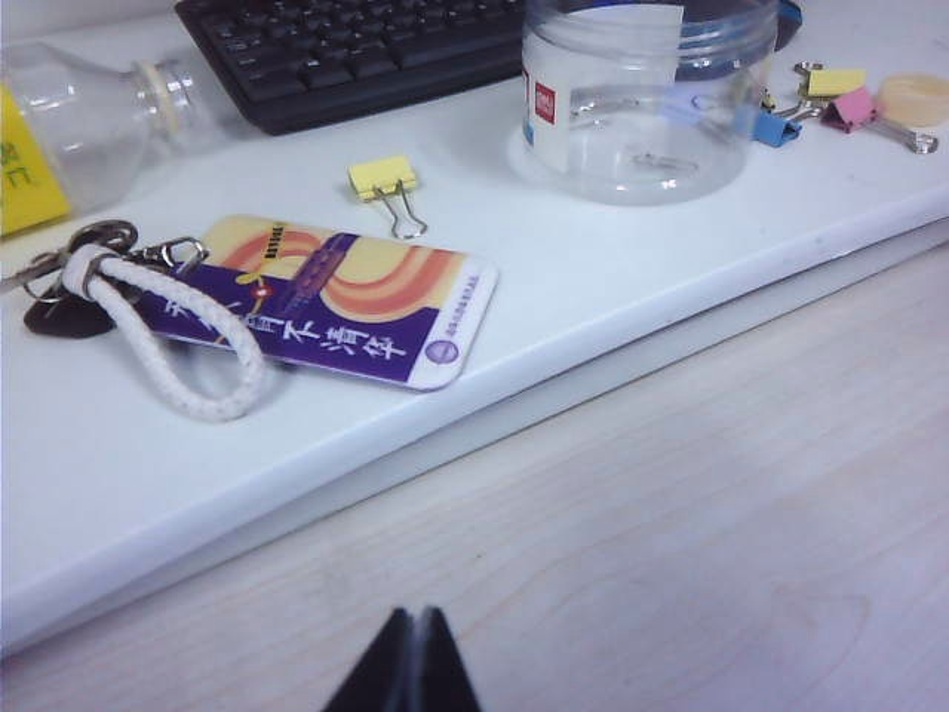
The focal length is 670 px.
Give your best guess for how wide the pink clip at (851, 110) is. [cm] Round it. Write numbers in words. -> Two centimetres.
distance from camera to the blue clip at (773, 129)? [cm] Round it. Write numbers in words. -> Thirty centimetres.
